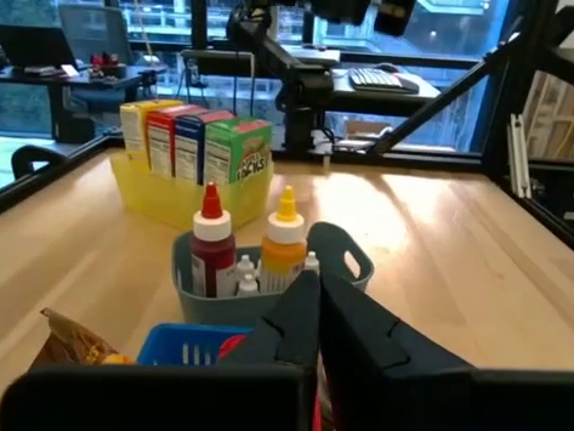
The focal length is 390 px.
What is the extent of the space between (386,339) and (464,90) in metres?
0.72

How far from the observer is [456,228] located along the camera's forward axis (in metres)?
0.52

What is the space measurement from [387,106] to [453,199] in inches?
22.61

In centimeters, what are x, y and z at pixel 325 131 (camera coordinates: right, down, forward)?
(7.3, -15.8, 74.5)

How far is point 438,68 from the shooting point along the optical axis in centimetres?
316.9

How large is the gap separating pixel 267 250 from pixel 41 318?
0.20 metres

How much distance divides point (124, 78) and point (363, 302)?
2.13 metres

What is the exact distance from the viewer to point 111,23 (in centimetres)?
280.5

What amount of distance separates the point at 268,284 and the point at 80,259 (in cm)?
21.9

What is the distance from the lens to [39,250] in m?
0.41

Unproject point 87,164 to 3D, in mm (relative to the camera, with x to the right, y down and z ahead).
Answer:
(-334, -86, 650)

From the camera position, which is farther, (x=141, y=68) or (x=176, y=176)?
(x=141, y=68)

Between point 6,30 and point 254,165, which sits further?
point 6,30

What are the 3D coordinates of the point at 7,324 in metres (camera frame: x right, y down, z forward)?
(-0.226, 0.088, 0.309)

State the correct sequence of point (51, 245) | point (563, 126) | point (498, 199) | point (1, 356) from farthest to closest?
point (563, 126)
point (498, 199)
point (51, 245)
point (1, 356)

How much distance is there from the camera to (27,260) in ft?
1.28

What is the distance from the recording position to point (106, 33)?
2.83 metres

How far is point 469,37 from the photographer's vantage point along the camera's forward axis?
3042 mm

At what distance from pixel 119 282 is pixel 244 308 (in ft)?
0.53

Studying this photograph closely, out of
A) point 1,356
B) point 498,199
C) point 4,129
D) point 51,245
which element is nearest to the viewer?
point 1,356

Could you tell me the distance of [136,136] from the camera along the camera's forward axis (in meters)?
0.49

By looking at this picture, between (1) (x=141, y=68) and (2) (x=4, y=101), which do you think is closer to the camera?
(1) (x=141, y=68)

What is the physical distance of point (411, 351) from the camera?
6.3 cm
